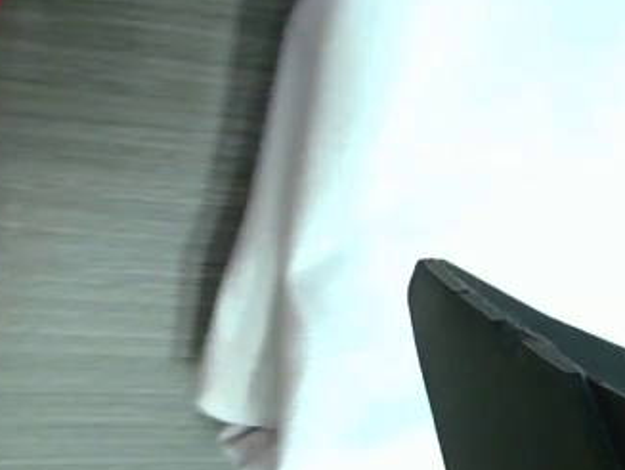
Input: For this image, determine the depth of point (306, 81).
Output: Estimated at 18.4 centimeters.
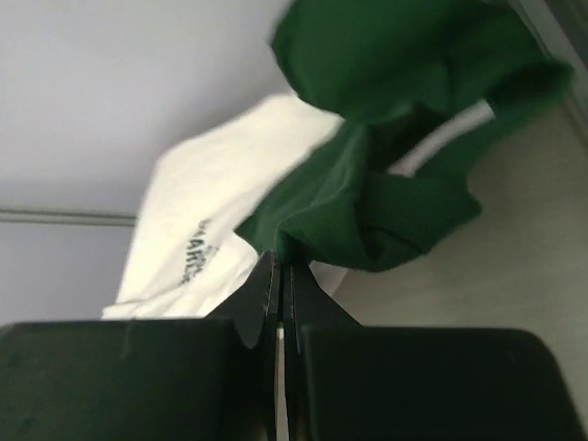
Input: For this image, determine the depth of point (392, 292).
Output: Estimated at 44.5 centimeters.
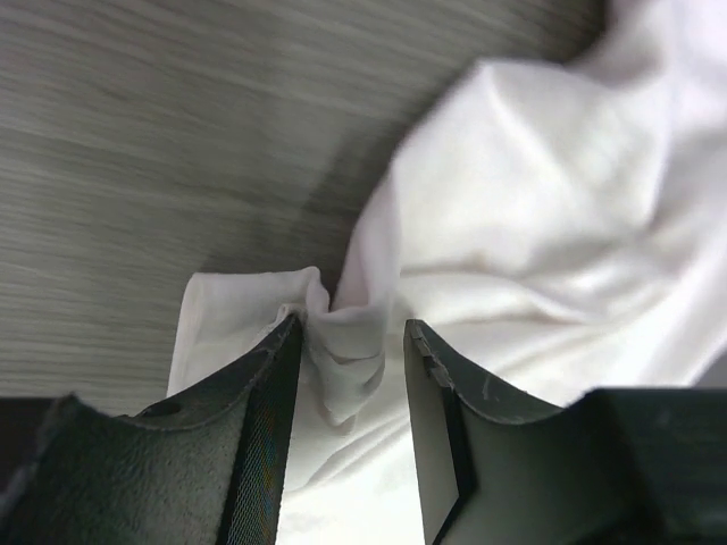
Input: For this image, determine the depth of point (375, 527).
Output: Estimated at 18.9 centimeters.
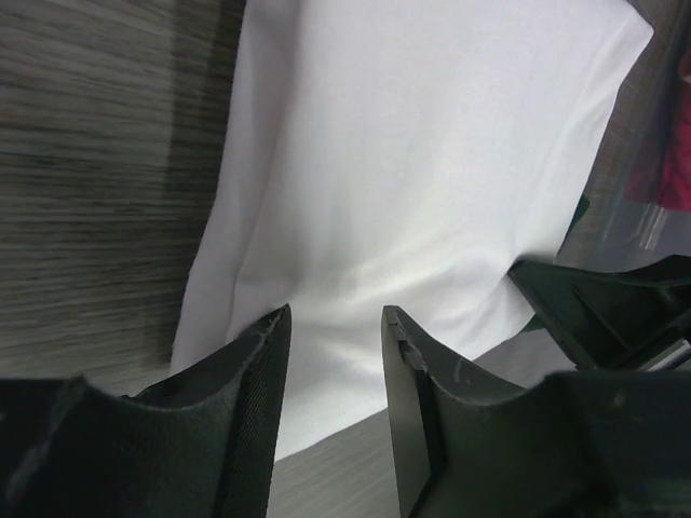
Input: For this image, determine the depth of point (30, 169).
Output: Estimated at 9.6 centimeters.
